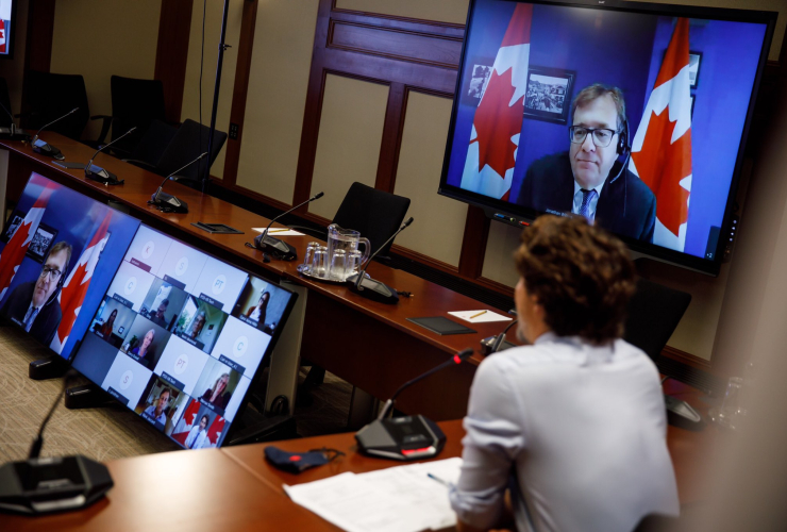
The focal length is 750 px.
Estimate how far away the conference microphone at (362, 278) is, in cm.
279.3
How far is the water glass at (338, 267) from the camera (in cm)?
297.9
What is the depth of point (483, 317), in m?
2.799
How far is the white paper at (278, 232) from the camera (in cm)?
362.5
